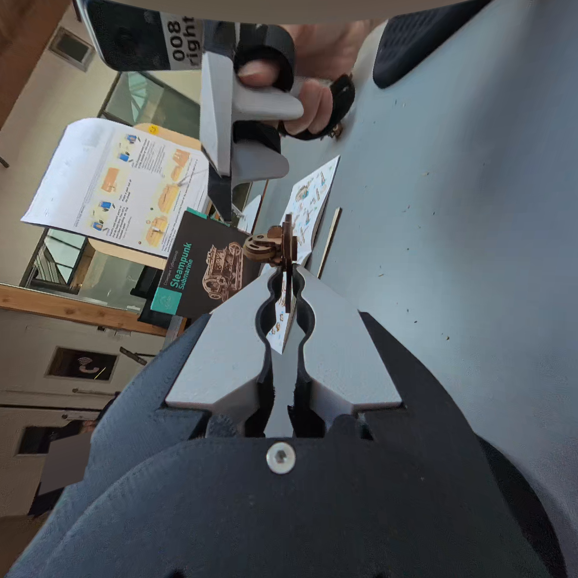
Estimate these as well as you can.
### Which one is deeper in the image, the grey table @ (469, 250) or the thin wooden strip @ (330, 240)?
The thin wooden strip.

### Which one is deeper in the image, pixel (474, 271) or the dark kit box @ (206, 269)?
The dark kit box @ (206, 269).

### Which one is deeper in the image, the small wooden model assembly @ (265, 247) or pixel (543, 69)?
Pixel (543, 69).

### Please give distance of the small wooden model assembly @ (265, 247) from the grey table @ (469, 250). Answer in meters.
Looks like 0.143 m.

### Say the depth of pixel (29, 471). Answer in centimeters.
I'd say 351.8 cm.

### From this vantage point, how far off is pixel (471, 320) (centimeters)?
15.5 cm, roughly.

